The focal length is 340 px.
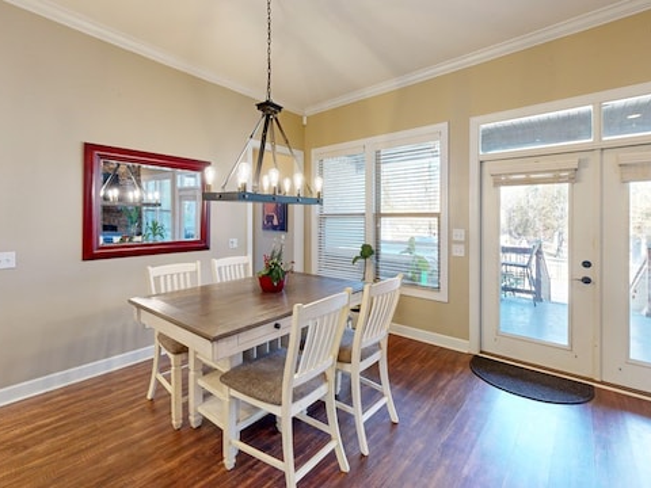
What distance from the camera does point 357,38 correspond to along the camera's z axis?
10.9 feet

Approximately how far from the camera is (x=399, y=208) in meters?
4.39

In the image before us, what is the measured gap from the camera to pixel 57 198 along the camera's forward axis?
2.80 meters

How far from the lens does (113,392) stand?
2.79 metres

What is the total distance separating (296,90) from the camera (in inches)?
177

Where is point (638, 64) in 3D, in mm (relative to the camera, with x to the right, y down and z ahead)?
(2504, -1448, 2927)

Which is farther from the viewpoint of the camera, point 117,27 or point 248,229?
point 248,229

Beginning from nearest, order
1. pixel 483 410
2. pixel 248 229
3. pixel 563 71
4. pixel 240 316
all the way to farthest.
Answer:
pixel 240 316, pixel 483 410, pixel 563 71, pixel 248 229

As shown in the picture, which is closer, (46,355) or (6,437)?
(6,437)

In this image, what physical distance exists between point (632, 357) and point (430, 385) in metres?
1.66

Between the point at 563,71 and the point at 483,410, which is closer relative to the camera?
the point at 483,410

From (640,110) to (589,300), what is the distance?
1619 mm

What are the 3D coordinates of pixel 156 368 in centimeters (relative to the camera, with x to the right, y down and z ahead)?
(-136, 99, 267)

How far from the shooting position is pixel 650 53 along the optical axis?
288 cm

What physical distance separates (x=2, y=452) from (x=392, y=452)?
7.95ft

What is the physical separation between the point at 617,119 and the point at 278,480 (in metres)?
3.75

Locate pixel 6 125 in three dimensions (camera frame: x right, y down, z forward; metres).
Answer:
(-2.46, -0.91, 2.51)

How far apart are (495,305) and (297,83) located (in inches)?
136

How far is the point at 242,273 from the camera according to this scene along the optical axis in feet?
11.5

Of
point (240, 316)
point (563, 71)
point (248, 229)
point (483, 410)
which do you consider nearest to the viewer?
point (240, 316)

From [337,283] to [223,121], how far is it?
2517mm

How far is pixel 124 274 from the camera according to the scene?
325 cm

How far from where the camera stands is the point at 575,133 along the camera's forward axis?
322cm
